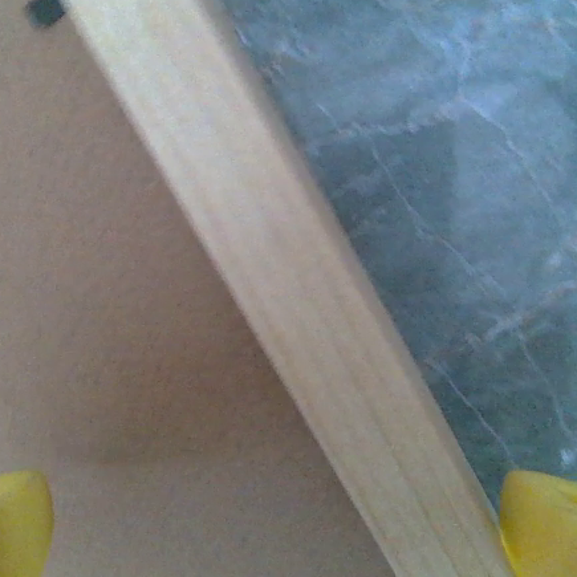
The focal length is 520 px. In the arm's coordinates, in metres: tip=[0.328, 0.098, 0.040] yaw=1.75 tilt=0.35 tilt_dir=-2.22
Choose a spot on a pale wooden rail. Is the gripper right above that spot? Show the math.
Pale wooden rail: pixel (162, 41)
Going straight down, the gripper lands at: (297, 443)
Gap right in the picture ≈ -0.017 m
Gap up in the picture ≈ 0.077 m
Picture right, in the arm's axes = (cos(yaw), sin(yaw)) = (cos(1.75), sin(1.75)) = (-0.178, 0.984)
Picture up, in the arm's axes = (-sin(yaw), cos(yaw)) = (-0.984, -0.178)
Move = gap right · picture right + gap up · picture up = -0.017 · (-0.178, 0.984) + 0.077 · (-0.984, -0.178) = (-0.073, -0.030) m
Goal = tip + move = (0.328, 0.098) + (-0.073, -0.030) = (0.255, 0.068) m
Distance to move = √((-0.073)² + (-0.030)²) = 0.079 m
Lined up (within 0.02 m)? 0.079 ≥ 0.02, so no
